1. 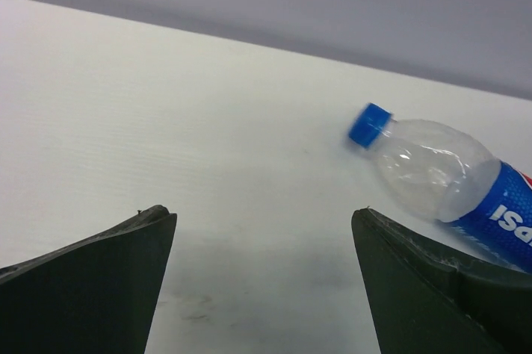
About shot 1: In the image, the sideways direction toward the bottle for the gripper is right.
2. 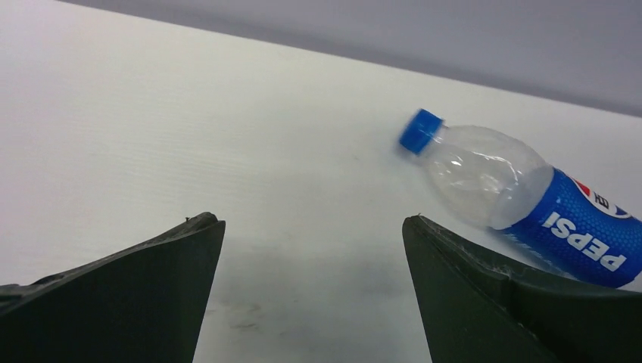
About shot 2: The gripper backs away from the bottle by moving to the left.
